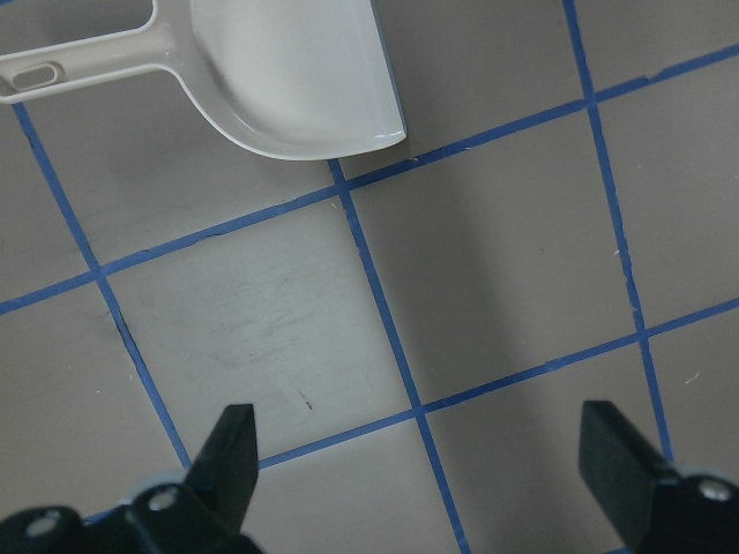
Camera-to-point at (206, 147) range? Maybe 0.482 m.
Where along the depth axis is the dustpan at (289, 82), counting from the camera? The depth is 0.471 m.
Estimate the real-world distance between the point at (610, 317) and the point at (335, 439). approx 0.304 m
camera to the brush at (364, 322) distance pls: This image doesn't seem to have a brush in it.
